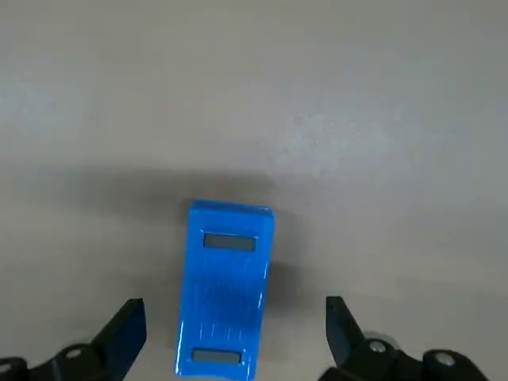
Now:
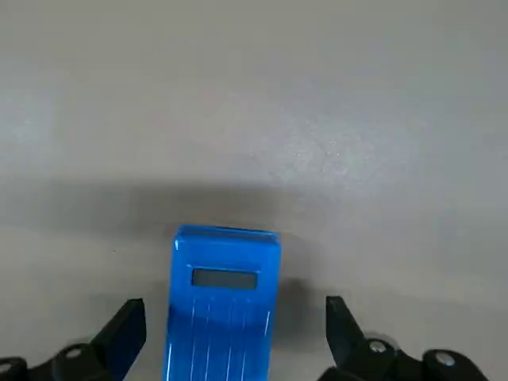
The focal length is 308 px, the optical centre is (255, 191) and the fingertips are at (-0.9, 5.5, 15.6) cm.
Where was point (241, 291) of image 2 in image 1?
[242, 253]
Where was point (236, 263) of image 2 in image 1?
[239, 229]
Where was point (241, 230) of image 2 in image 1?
[243, 205]
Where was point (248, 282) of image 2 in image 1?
[248, 245]
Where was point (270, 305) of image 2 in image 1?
[265, 266]
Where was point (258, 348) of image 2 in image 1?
[254, 305]
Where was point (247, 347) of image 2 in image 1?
[245, 304]
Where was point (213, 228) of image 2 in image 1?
[220, 203]
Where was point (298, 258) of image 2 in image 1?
[291, 237]
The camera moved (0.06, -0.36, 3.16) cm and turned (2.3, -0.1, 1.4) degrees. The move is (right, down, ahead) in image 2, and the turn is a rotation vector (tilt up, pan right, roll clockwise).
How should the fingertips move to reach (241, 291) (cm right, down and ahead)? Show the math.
In image 1: (242, 253)
Lens distortion: small
Without the rotation = (242, 253) rotated by (-2.3, 0.1, -1.4) degrees = (244, 266)
Parallax in y = 266 - 291 = -25 px
Pixels from centre = 266 - 191 = 75 px
Depth = (focal length * move down - pixels from centre * move ahead) / parallax = (308 * (-0.36) - 75 * 3.16) / (-25) = (-110.88 - 237) / (-25) = -347.88 / (-25) = 13.9 cm
Right of the camera = (x - centre x) * depth / focal length = (241 - 255) * 13.9 / 308 = -0.6 cm
Down from the camera = (y - centre y) * depth / focal length = (291 - 191) * 13.9 / 308 = 4.5 cm
From the fingertips = (right, down, depth) - fingertips = (-0.6, 4.5, 13.9) - (-0.9, 5.5, 15.6) = (0.3, -1.0, -1.7) cm
Is that point where the fingertips would close? maybe
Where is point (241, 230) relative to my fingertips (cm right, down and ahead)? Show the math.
In image 1: (243, 205)
Lens distortion: small
Without the rotation = (243, 205) rotated by (-2.3, 0.1, -1.4) degrees = (244, 218)
Parallax in y = 218 - 230 = -12 px
Pixels from centre = 218 - 191 = 27 px
Depth = (focal length * move down - pixels from centre * move ahead) / parallax = (308 * (-0.36) - 27 * 3.16) / (-12) = (-110.88 - 85.32) / (-12) = -196.2 / (-12) = 16.3 cm
Right of the camera = (x - centre x) * depth / focal length = (241 - 255) * 16.3 / 308 = -0.7 cm
Down from the camera = (y - centre y) * depth / focal length = (230 - 191) * 16.3 / 308 = 2.1 cm
From the fingertips = (right, down, depth) - fingertips = (-0.7, 2.1, 16.3) - (-0.9, 5.5, 15.6) = (0.2, -3.4, 0.7) cm
Is that point where the fingertips would close? no
